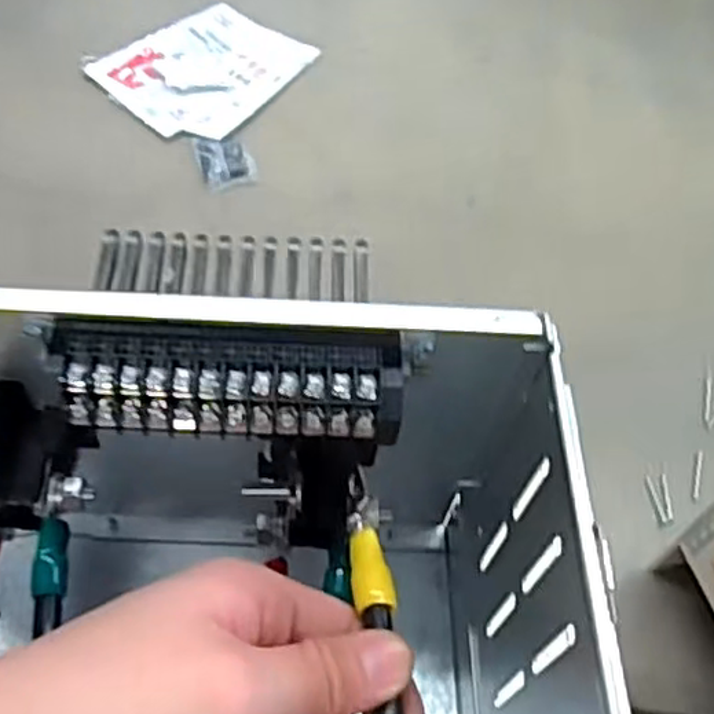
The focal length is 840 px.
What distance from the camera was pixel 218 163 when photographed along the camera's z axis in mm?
1184

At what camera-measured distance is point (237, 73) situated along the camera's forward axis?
1306 millimetres

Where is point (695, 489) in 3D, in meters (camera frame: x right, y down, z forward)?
(0.372, 0.148, 0.959)

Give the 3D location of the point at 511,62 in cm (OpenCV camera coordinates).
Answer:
(24.9, -48.4, 141.9)

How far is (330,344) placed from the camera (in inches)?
10.32

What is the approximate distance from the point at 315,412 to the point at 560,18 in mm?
1434

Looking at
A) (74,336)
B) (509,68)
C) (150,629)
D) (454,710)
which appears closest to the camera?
(150,629)

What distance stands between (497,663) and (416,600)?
4.3 centimetres

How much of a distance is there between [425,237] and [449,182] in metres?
0.135

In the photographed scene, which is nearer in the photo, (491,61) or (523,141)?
(523,141)

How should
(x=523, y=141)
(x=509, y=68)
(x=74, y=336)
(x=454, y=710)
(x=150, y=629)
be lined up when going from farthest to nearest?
(x=509, y=68)
(x=523, y=141)
(x=454, y=710)
(x=74, y=336)
(x=150, y=629)

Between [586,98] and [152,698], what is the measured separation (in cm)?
131.5

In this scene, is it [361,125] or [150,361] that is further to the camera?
[361,125]

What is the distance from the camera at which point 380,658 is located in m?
0.248

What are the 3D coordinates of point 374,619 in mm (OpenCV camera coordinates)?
(5, 85, 269)

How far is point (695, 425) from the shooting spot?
0.998m

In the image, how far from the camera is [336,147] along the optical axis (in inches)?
47.31

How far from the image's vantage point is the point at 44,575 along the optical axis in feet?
0.945

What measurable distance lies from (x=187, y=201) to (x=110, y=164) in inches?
5.41

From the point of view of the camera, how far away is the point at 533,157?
1.203 meters

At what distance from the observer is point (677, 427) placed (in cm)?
99.3

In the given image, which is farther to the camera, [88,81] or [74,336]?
[88,81]

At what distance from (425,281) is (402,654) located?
778 millimetres
